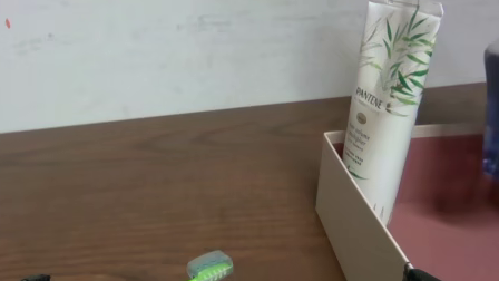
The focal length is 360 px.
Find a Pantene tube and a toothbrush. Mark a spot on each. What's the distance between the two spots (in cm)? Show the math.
Pantene tube: at (401, 18), depth ≈ 24.4 cm
Toothbrush: at (211, 267), depth ≈ 31.7 cm
Offset across the image ≈ 23.1 cm
Depth offset = 31.7 - 24.4 = 7.3 cm
Total distance = √(offset across the image² + depth offset²) = √(23.1² + 7.3²) = 24.2 cm
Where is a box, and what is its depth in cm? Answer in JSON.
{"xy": [478, 230], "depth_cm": 34.8}
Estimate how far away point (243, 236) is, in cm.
36.0
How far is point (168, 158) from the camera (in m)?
0.499
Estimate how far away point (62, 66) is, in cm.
55.6
